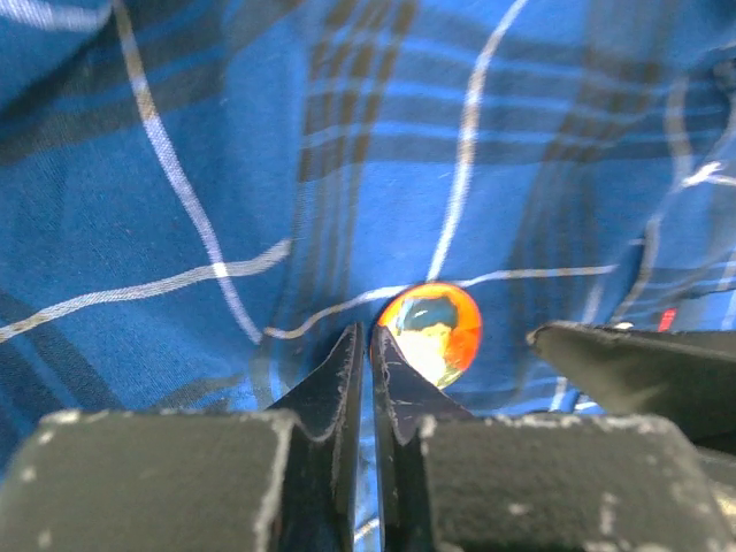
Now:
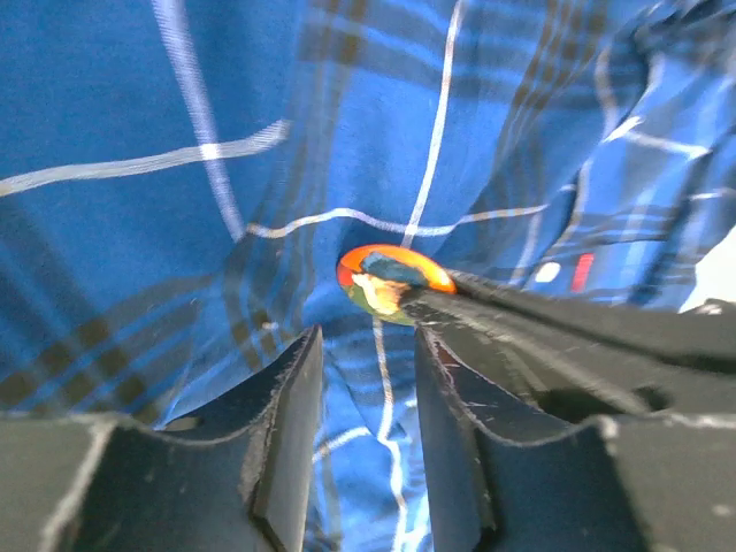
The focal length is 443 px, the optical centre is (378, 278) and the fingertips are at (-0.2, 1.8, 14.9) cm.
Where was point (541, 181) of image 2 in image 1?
[595, 238]
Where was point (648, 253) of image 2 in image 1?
out of view
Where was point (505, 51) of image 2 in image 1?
[534, 112]
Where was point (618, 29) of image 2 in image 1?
[685, 72]
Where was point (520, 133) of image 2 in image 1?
[559, 189]
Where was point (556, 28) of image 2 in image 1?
[597, 82]
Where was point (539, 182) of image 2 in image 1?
[594, 239]
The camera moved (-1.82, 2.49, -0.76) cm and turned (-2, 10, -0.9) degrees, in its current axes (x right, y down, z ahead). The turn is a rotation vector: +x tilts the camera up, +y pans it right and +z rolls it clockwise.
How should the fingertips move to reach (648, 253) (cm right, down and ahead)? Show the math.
Match in image 1: out of view, so can't triangulate
Depth by eye ≈ 32.6 cm
Right of the camera = (x − centre x) × depth / focal length = (648 − 378) × 32.6 / 443 = 19.9 cm
Down from the camera = (y − centre y) × depth / focal length = (253 − 278) × 32.6 / 443 = -1.8 cm
From the fingertips = (right, down, depth) − fingertips = (19.9, -1.8, 32.6) − (-0.2, 1.8, 14.9) = (20.1, -3.6, 17.7) cm
Between the fingers? no
